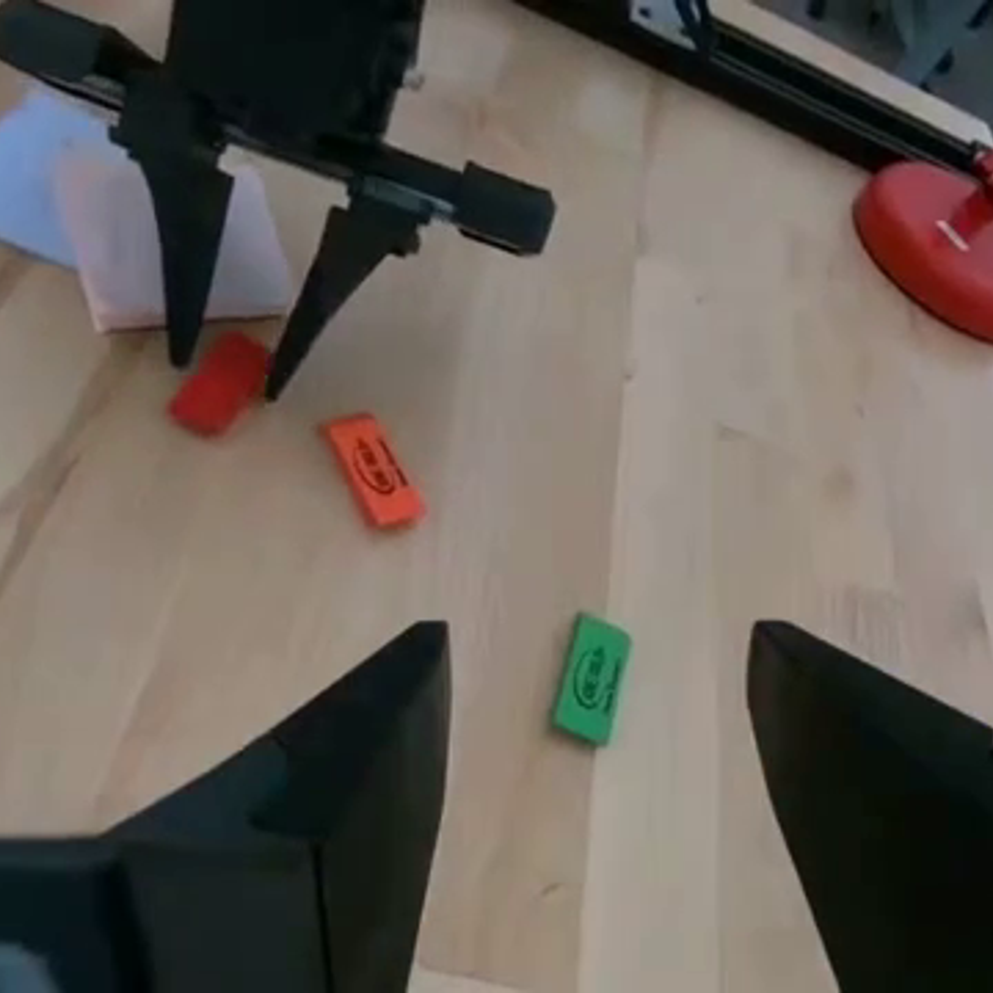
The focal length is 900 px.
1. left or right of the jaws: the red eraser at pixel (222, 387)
left
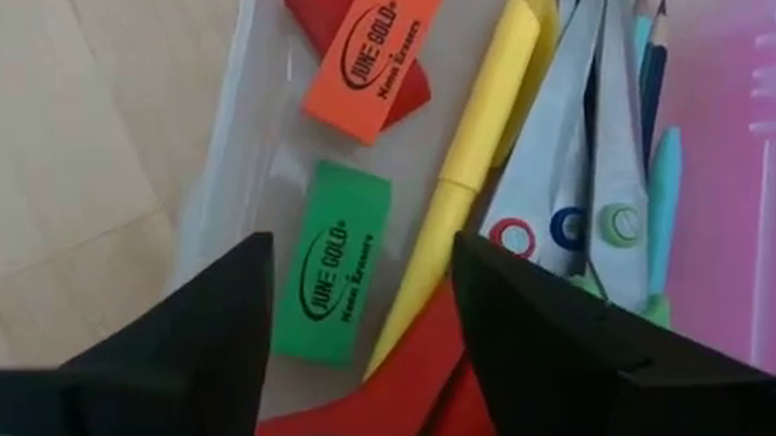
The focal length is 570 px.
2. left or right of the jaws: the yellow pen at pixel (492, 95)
right
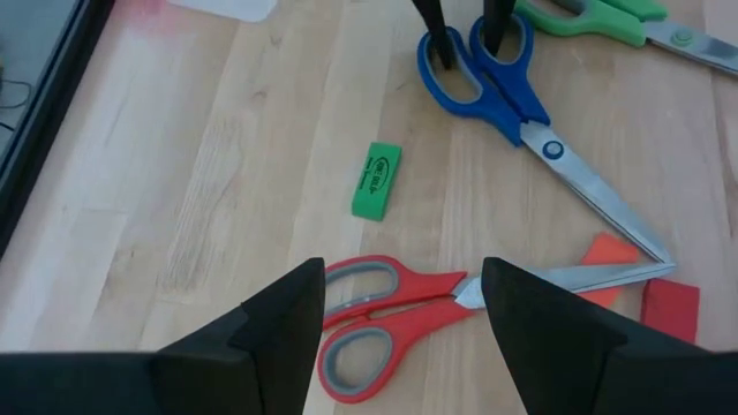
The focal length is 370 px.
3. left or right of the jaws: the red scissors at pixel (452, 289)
right
